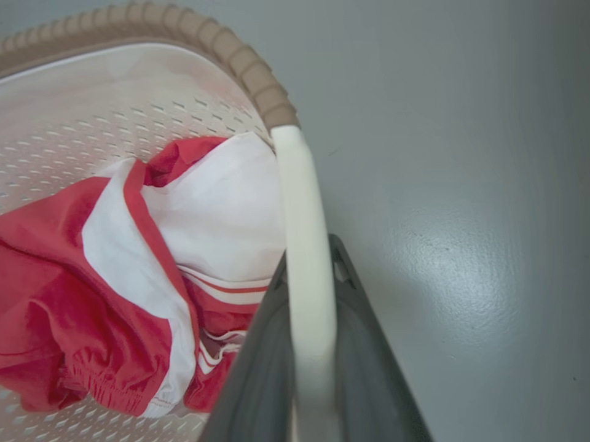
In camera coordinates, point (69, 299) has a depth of 19.0 centimeters.
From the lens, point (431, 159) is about 21.2 centimeters away.
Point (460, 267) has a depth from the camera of 20.7 centimeters.
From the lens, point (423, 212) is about 21.3 centimeters away.
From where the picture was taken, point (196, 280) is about 19.2 centimeters away.
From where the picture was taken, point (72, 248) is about 17.5 centimeters away.
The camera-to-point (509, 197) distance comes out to 20.0 centimeters.
